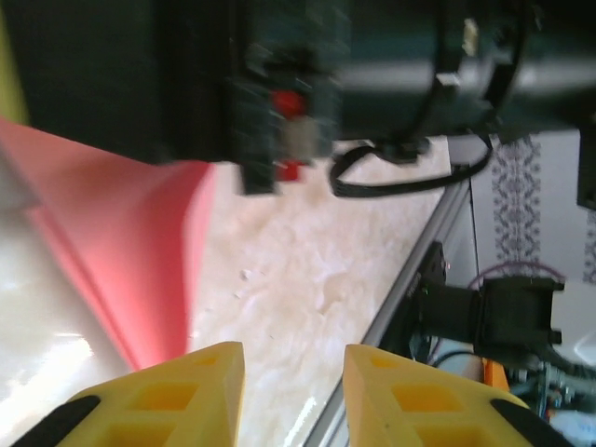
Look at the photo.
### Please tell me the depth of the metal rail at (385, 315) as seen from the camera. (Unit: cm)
Roughly 36.5 centimetres from the viewpoint.

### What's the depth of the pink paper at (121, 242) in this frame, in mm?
The camera is 151 millimetres from the pink paper at (121, 242).

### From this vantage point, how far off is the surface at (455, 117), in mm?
Approximately 104 millimetres.

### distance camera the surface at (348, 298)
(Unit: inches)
The surface at (348, 298) sits about 12.3 inches away.

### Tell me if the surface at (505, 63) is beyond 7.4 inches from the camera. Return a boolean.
False

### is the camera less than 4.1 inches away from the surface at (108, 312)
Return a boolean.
False

